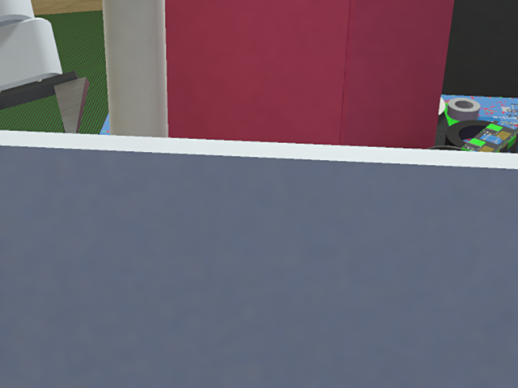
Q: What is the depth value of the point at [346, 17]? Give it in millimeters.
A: 1076
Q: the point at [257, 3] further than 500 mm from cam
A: yes
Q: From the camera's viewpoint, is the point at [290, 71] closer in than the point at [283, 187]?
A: no
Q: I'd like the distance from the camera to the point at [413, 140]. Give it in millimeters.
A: 1325
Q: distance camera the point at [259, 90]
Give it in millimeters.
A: 1209
